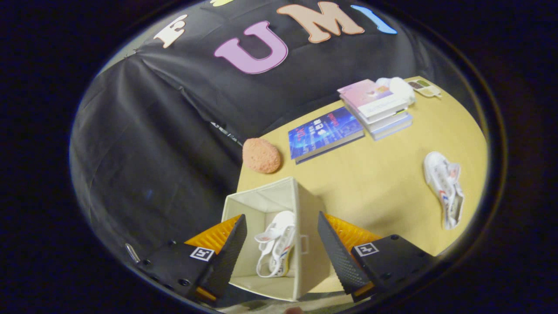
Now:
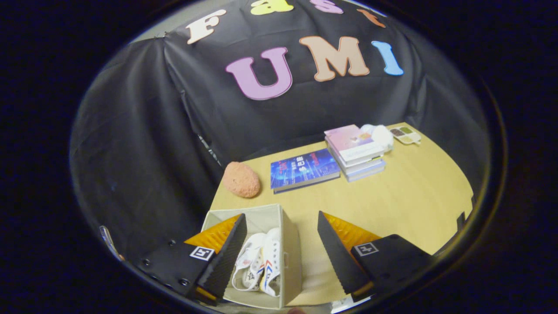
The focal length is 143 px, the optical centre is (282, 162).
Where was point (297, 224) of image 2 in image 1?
[321, 196]
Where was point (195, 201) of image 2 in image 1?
[222, 186]
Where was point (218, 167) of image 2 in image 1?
[239, 147]
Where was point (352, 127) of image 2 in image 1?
[366, 82]
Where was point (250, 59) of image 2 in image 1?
[235, 39]
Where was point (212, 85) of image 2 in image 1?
[207, 72]
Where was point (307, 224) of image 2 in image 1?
[334, 195]
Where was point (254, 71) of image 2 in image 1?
[244, 48]
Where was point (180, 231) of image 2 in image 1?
[210, 220]
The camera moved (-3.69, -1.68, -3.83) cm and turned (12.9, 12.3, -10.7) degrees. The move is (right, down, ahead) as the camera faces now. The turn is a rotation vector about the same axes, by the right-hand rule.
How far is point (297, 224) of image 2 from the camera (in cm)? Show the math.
Same point in image 1: (321, 196)
Lens distortion: too large to triangulate
Estimated depth ≈ 38.3 cm
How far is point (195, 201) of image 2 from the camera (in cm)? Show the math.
Same point in image 1: (222, 186)
Lens distortion: too large to triangulate
Estimated depth ≈ 61.2 cm
